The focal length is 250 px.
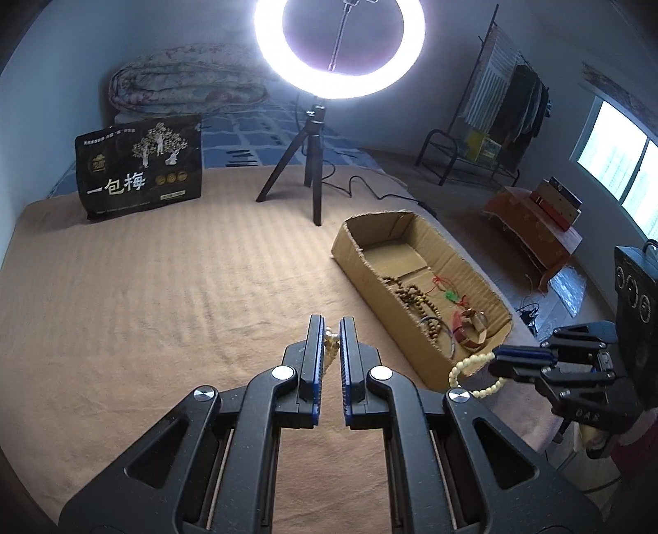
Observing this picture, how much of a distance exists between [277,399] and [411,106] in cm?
220.0

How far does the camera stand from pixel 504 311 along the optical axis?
1.004 feet

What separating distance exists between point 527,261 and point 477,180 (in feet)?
4.157

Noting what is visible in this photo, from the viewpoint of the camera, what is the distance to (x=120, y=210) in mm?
313

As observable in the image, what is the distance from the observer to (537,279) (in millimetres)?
1206

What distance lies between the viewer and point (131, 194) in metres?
0.313

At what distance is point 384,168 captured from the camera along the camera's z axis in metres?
1.666

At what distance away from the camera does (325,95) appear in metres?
0.329

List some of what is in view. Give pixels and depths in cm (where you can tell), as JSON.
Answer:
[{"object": "bracelet", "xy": [473, 376]}, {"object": "cardboard box", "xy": [358, 271], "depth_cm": 31.9}, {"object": "clothes rack", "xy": [506, 107], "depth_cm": 147.7}, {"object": "folded quilt", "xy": [189, 84], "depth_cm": 70.7}, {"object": "black printed bag", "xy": [140, 164], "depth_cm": 30.3}, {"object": "black tripod", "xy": [315, 173], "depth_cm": 40.7}]

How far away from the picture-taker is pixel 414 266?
0.403 m

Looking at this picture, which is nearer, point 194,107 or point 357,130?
point 194,107

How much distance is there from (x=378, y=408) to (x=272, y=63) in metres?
0.387

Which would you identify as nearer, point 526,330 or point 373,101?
point 526,330

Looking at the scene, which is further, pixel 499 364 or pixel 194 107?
pixel 194 107

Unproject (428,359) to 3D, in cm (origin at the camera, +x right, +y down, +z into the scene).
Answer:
(10.6, 10.8, 24.5)

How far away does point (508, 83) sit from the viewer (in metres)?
1.330

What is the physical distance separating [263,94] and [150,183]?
81.6cm

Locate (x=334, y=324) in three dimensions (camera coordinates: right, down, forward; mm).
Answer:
(6, 78, 297)
